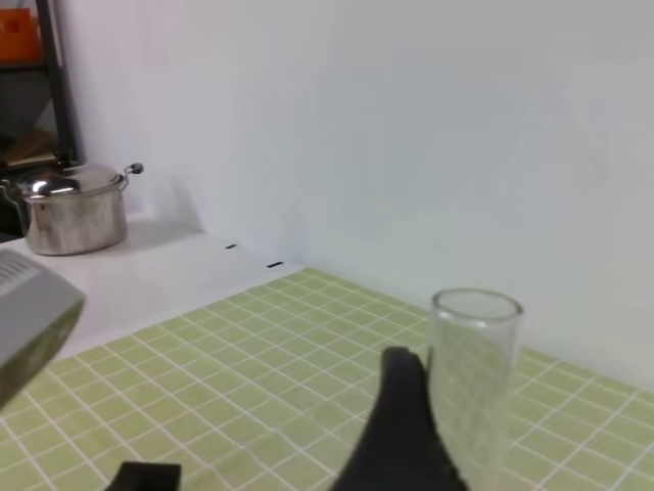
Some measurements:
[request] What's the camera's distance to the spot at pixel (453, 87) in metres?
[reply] 0.775 metres
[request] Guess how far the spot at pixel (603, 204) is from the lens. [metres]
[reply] 0.679 metres
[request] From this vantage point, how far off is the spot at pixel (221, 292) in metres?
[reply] 1.011 metres
